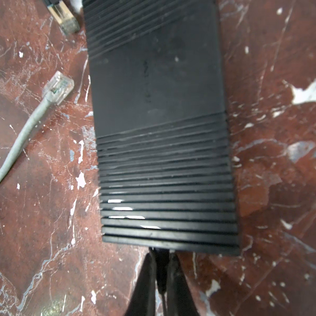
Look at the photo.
For the fingers to point straight at the plug @ (58,87), how much horizontal and vertical travel is needed? Answer: Left: 68 millimetres, up: 73 millimetres.
my fingertips and the switch @ (159,95): how far apart? Answer: 78 millimetres.
The plug @ (58,87) — depth? Answer: 123 millimetres.
